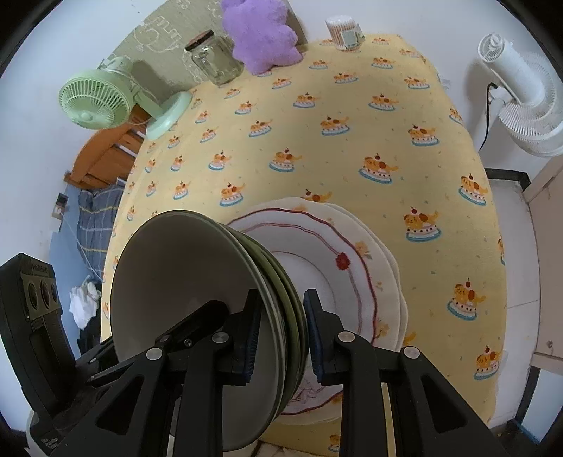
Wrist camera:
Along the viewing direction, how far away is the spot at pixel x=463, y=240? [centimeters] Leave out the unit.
15.4

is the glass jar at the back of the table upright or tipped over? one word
upright

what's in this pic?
A black gripper holds a round grey-green bowl-like object over stacked plates on a yellow patterned tablecloth, with a glass jar, a purple plush toy and fans around the table.

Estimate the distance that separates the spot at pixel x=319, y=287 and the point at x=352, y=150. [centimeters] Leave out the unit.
16.0

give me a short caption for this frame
Gripper holding a bowl over plates

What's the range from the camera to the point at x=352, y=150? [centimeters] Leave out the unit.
22.7

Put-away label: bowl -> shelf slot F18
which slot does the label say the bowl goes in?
shelf slot F18

